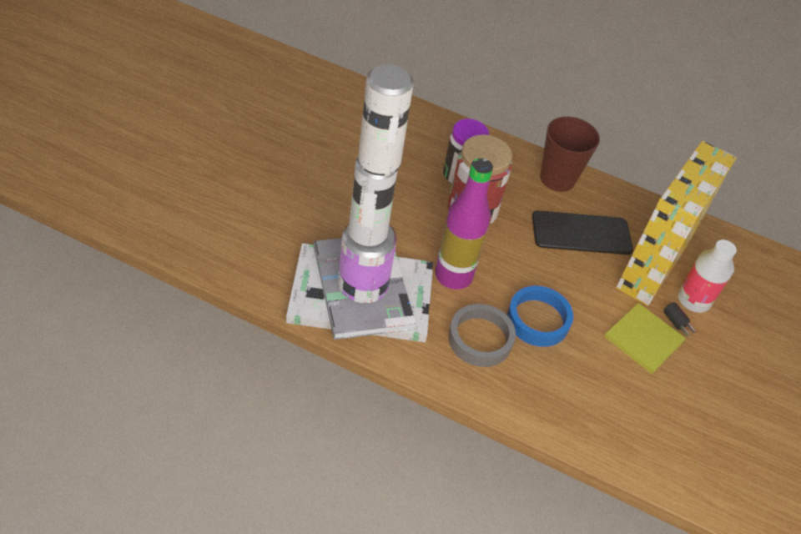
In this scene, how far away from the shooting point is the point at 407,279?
4.269 ft

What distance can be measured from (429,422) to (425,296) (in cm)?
72.5

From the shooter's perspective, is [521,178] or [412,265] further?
[521,178]

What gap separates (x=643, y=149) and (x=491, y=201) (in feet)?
4.634

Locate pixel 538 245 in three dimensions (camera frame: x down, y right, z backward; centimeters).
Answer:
(-3.4, 22.1, -139.3)

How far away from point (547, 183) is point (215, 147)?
1.846ft

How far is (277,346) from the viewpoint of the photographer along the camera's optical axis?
202.3 centimetres

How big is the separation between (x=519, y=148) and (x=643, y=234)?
0.353 meters

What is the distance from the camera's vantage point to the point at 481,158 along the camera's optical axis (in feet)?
3.845

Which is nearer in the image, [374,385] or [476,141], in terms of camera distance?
[476,141]

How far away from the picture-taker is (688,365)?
1.281m

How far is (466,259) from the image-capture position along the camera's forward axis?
126.9 cm

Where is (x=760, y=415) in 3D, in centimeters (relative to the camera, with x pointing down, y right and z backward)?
(21.2, 51.2, -123.9)

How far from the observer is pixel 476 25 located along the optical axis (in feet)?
9.605

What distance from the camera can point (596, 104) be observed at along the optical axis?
273.1 centimetres

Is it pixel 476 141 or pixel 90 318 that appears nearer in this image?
pixel 476 141

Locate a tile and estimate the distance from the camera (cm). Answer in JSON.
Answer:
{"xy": [645, 338], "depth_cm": 129.4}

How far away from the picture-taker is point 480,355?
1.221 meters
